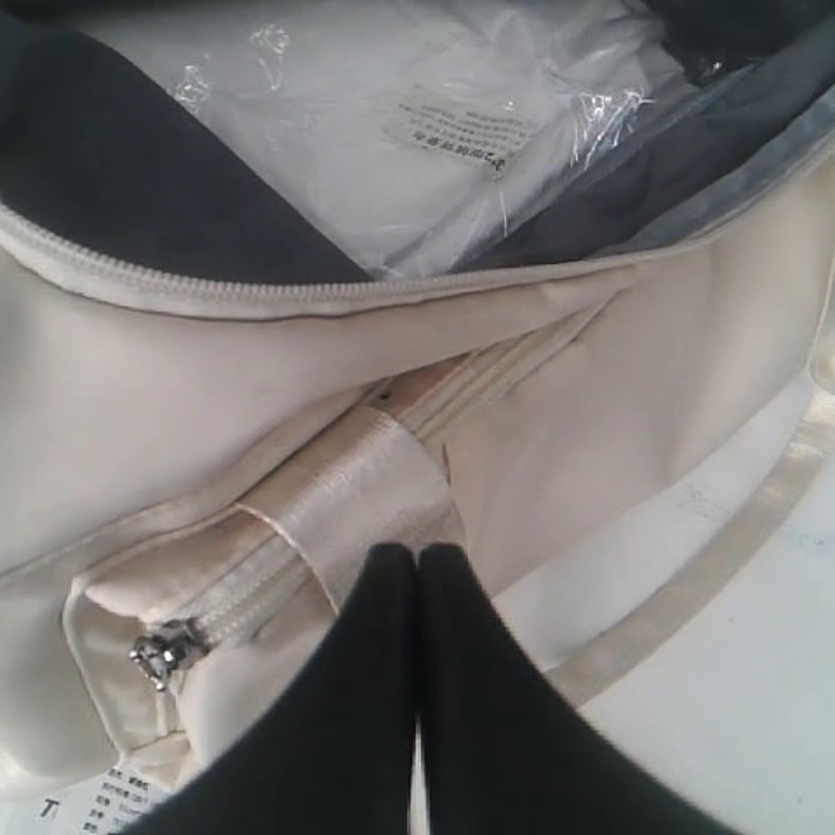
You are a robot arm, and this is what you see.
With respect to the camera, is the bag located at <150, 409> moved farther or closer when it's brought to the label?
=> Farther
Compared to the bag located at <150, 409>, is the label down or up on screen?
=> Up
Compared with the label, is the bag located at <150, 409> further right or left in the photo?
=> Left
